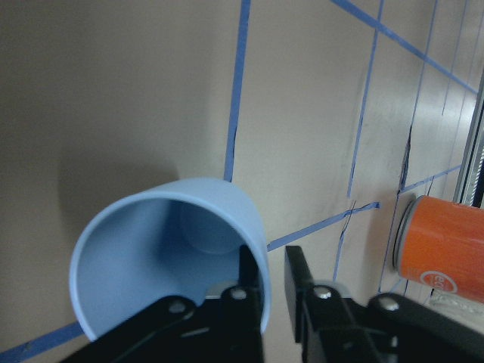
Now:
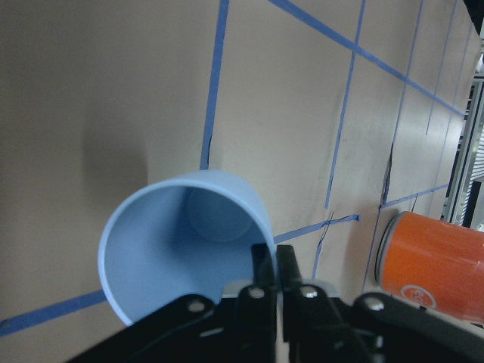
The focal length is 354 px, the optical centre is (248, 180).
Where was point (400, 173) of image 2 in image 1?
[417, 156]
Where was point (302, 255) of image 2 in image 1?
[325, 248]
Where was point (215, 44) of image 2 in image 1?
[239, 25]
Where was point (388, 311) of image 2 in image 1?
on the gripper
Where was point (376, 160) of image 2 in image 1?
[396, 144]
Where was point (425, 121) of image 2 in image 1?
[441, 101]
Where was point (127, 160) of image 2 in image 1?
[150, 159]
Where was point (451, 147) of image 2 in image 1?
[464, 127]
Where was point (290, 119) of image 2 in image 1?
[314, 106]
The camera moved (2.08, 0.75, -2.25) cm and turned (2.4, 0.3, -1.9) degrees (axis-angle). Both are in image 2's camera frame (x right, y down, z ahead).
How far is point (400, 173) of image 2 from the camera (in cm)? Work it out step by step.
Match in image 1: (417, 156)
Lens distortion: small
With the camera's turn undone = (417, 156) rotated by (-2.4, -0.3, 1.9) degrees = (415, 176)
Parallax in x = 415 - 400 = 15 px
Pixels from centre = 415 - 248 = 167 px
Depth = (focal length × move right - pixels from centre × move ahead) / parallax = (354 × 2.08 - 167 × (-2.25)) / 15 = (736.32 - (-375.75)) / 15 = 1112.07 / 15 = 74.1 cm
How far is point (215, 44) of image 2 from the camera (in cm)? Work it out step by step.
Match in image 1: (239, 25)
Lens distortion: small
With the camera's turn undone = (239, 25) rotated by (-2.4, -0.3, 1.9) degrees = (242, 42)
Parallax in x = 242 - 215 = 27 px
Pixels from centre = 242 - 248 = -6 px
Depth = (focal length × move right - pixels from centre × move ahead) / parallax = (354 × 2.08 - (-6) × (-2.25)) / 27 = (736.32 - 13.5) / 27 = 722.82 / 27 = 26.8 cm
